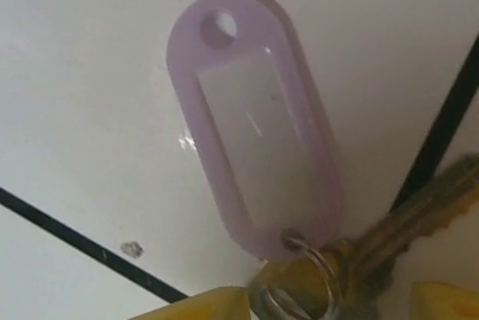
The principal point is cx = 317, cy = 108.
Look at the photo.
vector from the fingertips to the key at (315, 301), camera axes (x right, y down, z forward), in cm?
[-0.2, 0.2, 1.0]
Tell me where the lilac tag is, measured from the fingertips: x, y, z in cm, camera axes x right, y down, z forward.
[-1.7, -4.3, 0.5]
